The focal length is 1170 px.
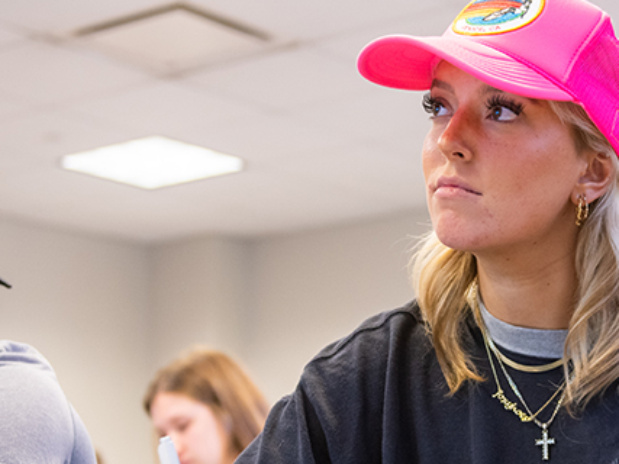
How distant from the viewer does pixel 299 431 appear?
47.9 inches

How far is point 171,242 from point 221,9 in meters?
4.21

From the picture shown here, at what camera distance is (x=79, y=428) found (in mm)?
1541

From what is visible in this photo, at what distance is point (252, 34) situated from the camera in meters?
4.01

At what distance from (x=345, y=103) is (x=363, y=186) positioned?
1552 millimetres

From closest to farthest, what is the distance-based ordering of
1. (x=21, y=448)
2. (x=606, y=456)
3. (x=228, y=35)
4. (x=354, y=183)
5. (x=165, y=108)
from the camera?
1. (x=606, y=456)
2. (x=21, y=448)
3. (x=228, y=35)
4. (x=165, y=108)
5. (x=354, y=183)

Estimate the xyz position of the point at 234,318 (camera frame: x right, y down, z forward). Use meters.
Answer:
(-0.49, 0.57, 7.70)

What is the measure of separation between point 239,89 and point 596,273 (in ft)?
11.5

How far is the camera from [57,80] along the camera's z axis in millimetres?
4503

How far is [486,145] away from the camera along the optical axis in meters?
1.17

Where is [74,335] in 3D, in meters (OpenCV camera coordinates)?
(-1.49, 0.66, 7.48)

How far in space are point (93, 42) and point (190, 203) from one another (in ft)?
8.78

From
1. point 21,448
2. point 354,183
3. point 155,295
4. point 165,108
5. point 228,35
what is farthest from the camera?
point 155,295

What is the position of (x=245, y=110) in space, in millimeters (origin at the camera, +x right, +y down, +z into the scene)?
(-267, -508, 4929)

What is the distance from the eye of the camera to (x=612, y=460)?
44.2 inches

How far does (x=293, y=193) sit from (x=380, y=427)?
5309 millimetres

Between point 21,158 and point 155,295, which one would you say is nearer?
point 21,158

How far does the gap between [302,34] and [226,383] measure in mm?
1452

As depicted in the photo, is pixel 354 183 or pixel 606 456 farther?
pixel 354 183

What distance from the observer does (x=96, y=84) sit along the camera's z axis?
4.57 meters

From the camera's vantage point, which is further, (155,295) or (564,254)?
(155,295)

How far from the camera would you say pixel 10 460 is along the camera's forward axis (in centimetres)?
134

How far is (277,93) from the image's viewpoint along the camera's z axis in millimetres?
4698
